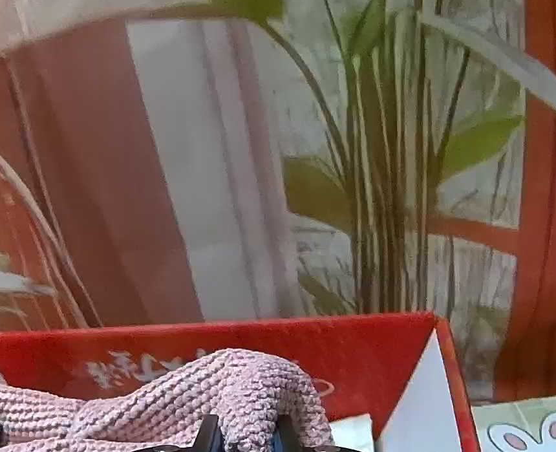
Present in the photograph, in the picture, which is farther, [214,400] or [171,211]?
[171,211]

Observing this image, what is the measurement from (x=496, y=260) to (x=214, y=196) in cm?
23.2

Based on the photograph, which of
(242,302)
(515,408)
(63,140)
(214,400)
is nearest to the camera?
(214,400)

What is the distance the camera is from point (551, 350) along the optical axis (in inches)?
14.98

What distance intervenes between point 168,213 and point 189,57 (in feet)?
0.431

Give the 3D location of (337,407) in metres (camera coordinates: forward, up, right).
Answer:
(0.259, -0.101, 0.035)

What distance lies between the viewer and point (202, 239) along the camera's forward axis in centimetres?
40.6

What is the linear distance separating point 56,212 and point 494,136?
1.181ft

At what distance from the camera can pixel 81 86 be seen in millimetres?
345

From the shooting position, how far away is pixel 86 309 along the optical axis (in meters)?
0.442

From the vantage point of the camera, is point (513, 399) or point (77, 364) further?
point (513, 399)

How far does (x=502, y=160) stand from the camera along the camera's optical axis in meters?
0.333

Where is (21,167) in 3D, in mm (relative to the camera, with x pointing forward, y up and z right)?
(377, 59, -220)

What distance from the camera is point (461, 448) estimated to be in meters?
0.160

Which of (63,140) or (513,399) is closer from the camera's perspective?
(63,140)

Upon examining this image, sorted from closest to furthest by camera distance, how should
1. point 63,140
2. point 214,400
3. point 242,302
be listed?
point 214,400 < point 63,140 < point 242,302

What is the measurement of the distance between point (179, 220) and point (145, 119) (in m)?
0.091

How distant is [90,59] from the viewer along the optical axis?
0.335 metres

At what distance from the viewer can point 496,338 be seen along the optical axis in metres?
0.391

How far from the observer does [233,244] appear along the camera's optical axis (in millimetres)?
407

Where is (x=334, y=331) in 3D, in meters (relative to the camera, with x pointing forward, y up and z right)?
(0.244, -0.054, 0.029)

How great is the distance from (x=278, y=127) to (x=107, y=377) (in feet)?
0.701

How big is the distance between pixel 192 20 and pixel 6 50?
0.158 meters
